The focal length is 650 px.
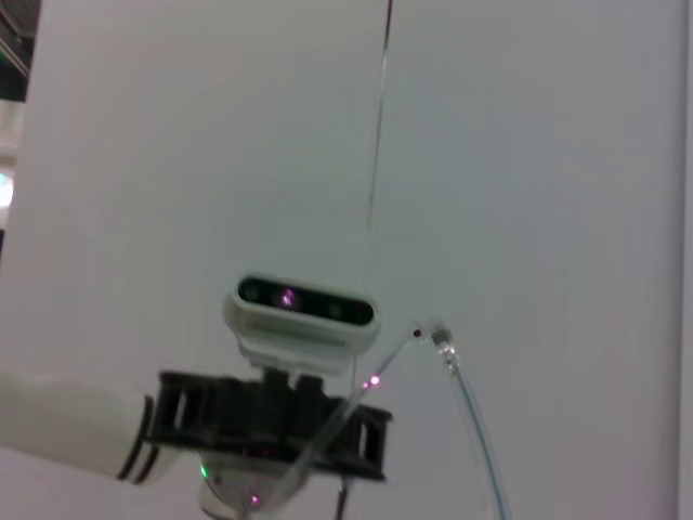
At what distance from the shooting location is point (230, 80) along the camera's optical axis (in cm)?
77.2

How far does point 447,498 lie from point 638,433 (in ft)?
0.741

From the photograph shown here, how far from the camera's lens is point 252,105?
769mm

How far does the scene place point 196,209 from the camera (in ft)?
2.469

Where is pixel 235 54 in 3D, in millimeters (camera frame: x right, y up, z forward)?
(-139, 243, 775)

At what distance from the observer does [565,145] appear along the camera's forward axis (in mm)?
778

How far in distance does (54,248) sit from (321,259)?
298mm

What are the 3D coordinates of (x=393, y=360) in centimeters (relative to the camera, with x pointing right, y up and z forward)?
(4.5, -11.1, 73.4)

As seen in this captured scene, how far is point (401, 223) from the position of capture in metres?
0.757

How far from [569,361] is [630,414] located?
3.48 inches

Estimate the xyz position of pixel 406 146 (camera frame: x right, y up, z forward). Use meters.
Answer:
(0.062, 0.135, 0.770)

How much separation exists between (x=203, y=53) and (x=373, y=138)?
22.3 cm

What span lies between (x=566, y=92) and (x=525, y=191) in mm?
131

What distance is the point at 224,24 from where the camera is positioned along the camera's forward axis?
0.778 m

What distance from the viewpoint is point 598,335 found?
75.0cm

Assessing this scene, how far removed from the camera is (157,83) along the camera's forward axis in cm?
76.9

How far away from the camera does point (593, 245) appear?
30.12 inches

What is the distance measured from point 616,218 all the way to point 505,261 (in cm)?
14.2
